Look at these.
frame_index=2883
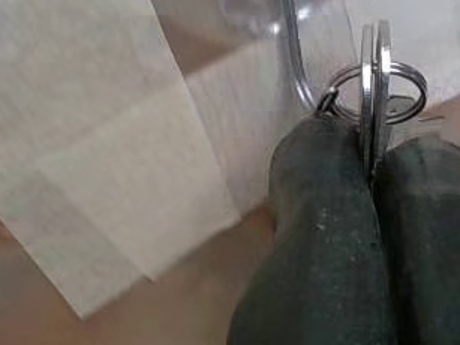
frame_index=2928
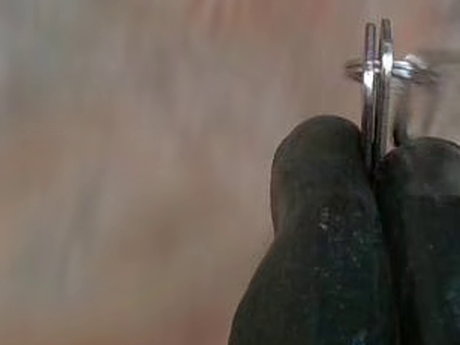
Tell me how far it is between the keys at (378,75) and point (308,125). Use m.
Somewhere around 0.015 m.
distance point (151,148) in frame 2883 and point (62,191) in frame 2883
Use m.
Around 0.016 m, point to point.
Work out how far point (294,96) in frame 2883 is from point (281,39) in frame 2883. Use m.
I get 0.013 m.
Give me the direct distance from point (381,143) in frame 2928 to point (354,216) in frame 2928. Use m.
I'd say 0.026 m.
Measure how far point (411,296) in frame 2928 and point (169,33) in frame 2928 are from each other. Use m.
Close to 0.244 m.
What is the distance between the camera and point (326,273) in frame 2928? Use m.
I'd estimate 0.060 m.
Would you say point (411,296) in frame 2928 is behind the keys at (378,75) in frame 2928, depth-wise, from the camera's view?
No
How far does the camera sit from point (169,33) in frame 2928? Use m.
Estimated at 0.287 m.
